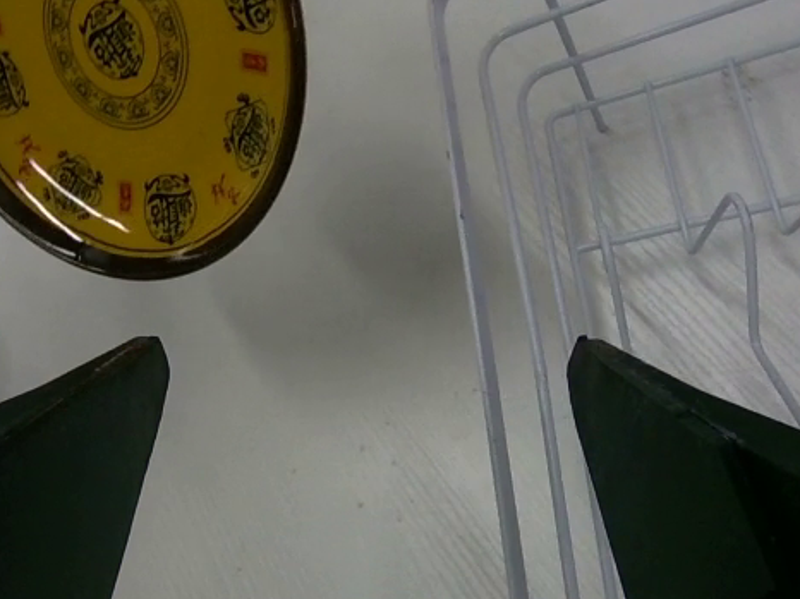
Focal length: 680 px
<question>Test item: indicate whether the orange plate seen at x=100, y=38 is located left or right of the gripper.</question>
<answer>The answer is left.</answer>
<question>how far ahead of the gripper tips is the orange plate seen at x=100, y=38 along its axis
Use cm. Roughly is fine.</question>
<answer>11 centimetres forward.</answer>
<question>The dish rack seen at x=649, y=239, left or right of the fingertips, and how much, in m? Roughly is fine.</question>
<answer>Just about 0.12 metres right.</answer>
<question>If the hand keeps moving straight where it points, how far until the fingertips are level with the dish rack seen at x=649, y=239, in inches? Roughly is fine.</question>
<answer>4 inches ahead.</answer>
